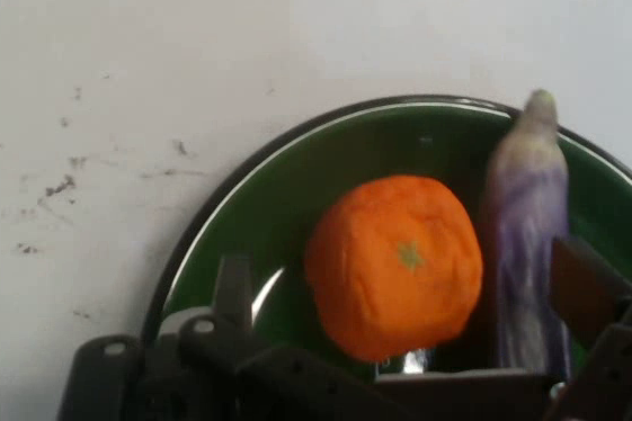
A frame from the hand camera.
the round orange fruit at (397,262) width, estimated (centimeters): 6
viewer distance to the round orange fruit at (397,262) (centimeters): 23
